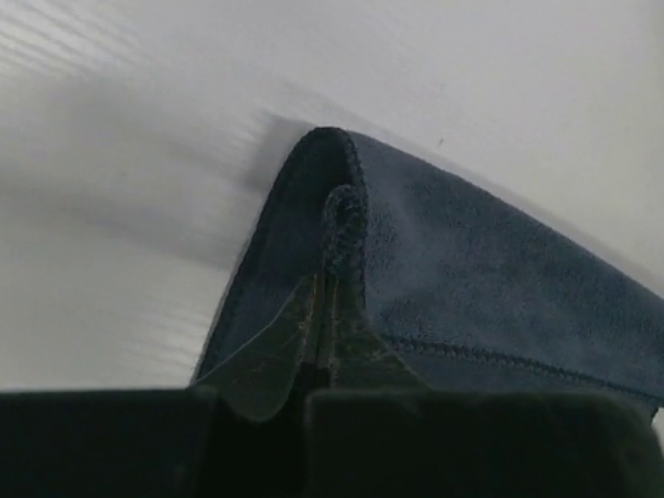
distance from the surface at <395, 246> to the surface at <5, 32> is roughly 148 mm
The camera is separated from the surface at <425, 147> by 237 mm.
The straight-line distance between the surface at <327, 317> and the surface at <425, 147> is 144 mm.
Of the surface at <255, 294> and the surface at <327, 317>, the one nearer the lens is the surface at <327, 317>.
